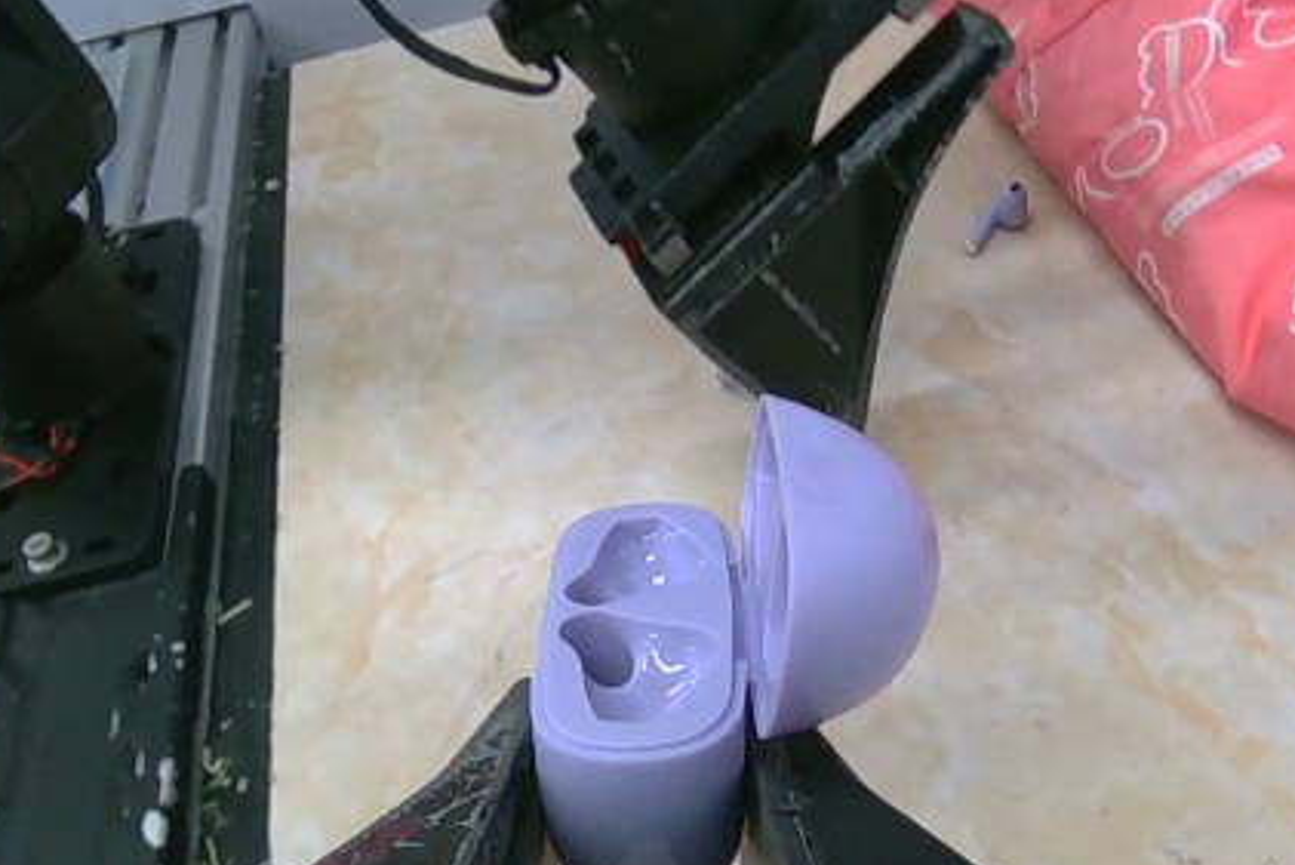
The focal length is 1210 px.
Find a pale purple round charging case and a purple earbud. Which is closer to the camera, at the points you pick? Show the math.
Pale purple round charging case: pixel (678, 644), depth ≈ 12.1 cm
Purple earbud: pixel (1013, 204), depth ≈ 44.3 cm
Depths: 12.1 < 44.3
Closer to the camera: pale purple round charging case
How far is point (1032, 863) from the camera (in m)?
0.30
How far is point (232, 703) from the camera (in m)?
0.37
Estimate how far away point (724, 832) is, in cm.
11.6
